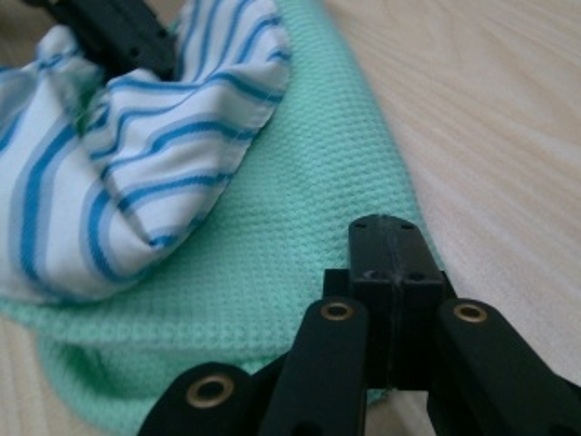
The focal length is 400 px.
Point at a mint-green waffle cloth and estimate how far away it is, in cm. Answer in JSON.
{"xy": [215, 311], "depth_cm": 9.2}
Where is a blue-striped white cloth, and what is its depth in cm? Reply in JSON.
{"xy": [97, 164], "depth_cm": 10.5}
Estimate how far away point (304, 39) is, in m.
0.141
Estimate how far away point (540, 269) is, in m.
0.111
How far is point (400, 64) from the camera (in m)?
0.160
